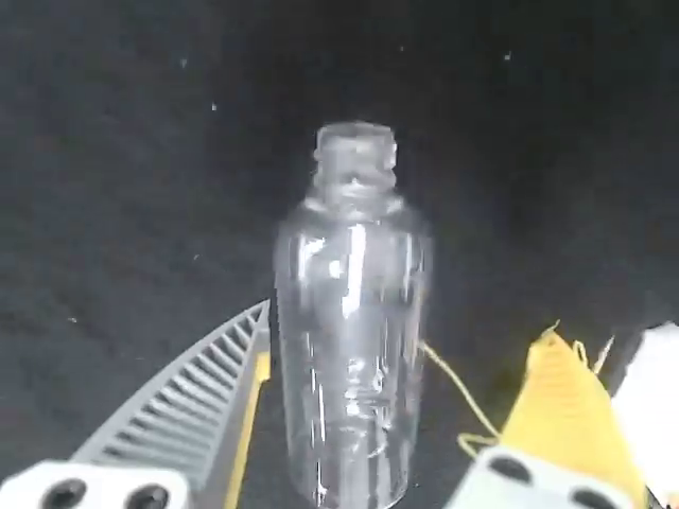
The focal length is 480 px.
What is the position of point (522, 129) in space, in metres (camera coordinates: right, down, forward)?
(0.055, -0.033, 0.136)

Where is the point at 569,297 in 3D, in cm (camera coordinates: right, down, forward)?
(8.0, 1.6, 16.0)

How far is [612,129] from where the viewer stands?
0.137 metres

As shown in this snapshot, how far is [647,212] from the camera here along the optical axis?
148 mm

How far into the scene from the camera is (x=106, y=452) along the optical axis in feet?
0.267

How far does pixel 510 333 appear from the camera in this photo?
0.165 m

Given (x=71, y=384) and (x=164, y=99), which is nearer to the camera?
(x=164, y=99)

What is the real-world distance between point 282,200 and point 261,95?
0.030 meters

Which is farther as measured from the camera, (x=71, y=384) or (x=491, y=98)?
(x=71, y=384)

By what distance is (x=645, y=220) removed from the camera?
0.488ft

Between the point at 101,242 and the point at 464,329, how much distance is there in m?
0.120

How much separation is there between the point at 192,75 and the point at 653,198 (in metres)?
0.138

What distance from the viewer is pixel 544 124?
0.136 meters

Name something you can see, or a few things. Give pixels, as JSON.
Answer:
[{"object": "upright topless bottle", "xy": [353, 319]}]

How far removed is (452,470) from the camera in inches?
7.55

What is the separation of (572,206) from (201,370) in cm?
11.7

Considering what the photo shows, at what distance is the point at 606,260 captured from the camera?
15.4cm
